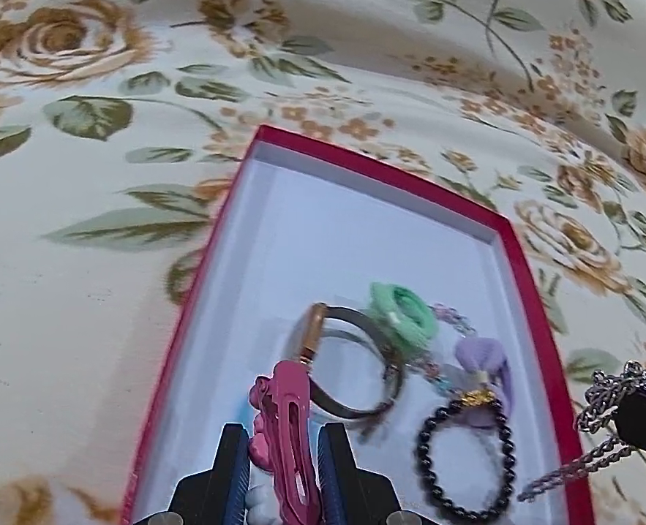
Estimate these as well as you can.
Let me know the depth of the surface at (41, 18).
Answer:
Approximately 348 mm.
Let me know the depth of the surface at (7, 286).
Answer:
Approximately 192 mm.
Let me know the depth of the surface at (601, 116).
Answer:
Approximately 564 mm.
